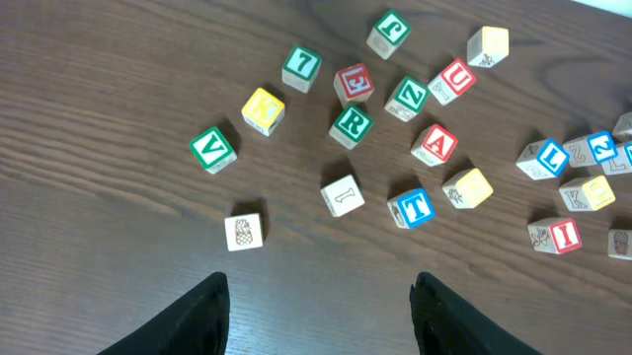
sideways offset of the fish-picture cube seen at 211,149 from fingertips (mm; positive means right): -96
range to the fish-picture cube seen at 211,149 (mm): 290
end effector approach distance the yellow cube seen at 264,107 (mm): 228
the yellow cube seen at 264,107 lateral offset from jaws (mm; positive means right): -50
